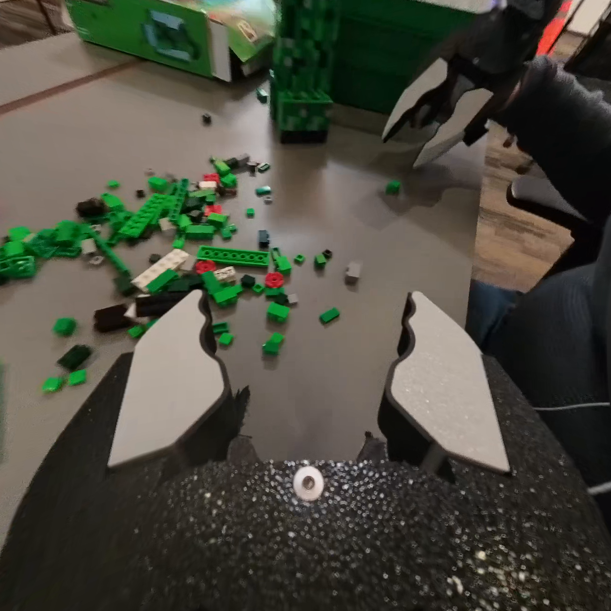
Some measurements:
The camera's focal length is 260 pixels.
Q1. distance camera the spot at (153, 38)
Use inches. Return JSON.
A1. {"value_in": 16.2}

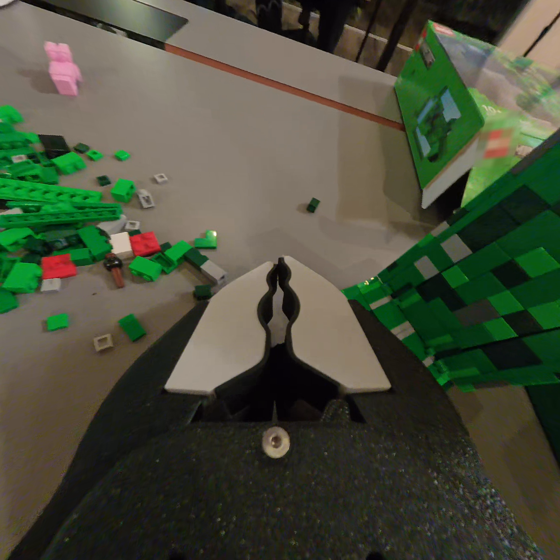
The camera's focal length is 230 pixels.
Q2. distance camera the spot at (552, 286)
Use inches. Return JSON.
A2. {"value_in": 2.9}

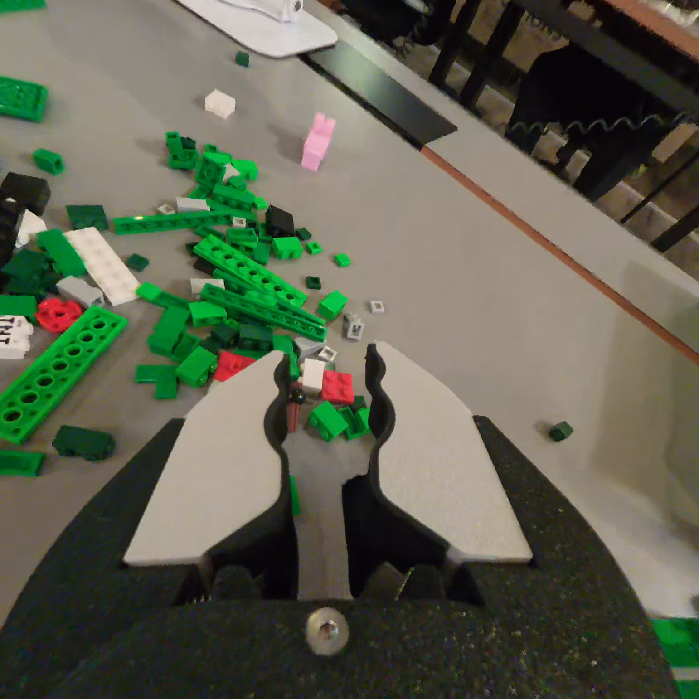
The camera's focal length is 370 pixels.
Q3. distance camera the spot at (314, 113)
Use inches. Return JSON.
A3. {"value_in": 13.9}

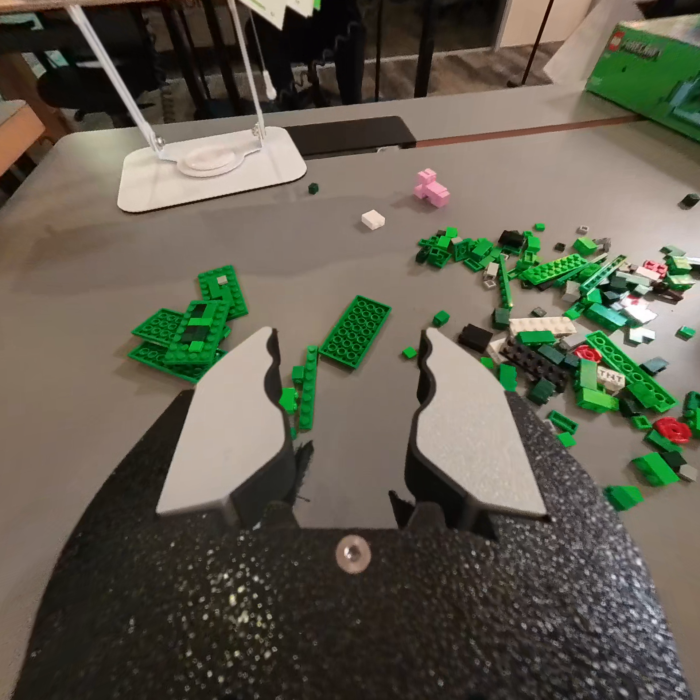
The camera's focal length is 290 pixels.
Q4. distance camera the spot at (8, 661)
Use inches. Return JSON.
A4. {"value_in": 5.3}

